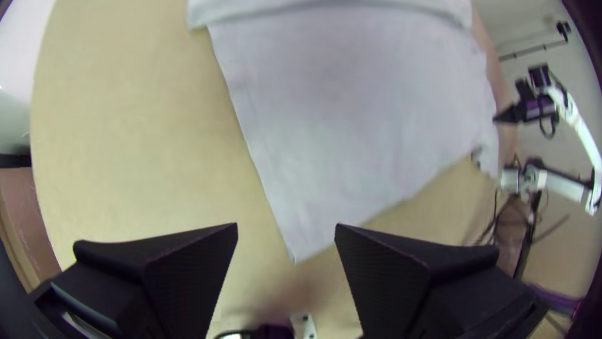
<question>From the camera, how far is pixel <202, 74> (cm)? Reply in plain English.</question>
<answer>Pixel <202, 74> lies at roughly 19.3 cm from the camera.</answer>
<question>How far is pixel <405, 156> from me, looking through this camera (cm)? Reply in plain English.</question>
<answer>The camera is separated from pixel <405, 156> by 25.9 cm.</answer>
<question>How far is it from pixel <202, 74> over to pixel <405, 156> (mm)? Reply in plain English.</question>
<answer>Measured point to point, pixel <202, 74> and pixel <405, 156> are 264 mm apart.</answer>
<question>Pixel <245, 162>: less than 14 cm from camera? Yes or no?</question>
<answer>no</answer>
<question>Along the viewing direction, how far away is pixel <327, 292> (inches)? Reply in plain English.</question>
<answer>In camera coordinates, pixel <327, 292> has a depth of 9.2 in.</answer>
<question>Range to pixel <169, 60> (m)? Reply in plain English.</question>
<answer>Pixel <169, 60> sits 0.182 m from the camera.</answer>
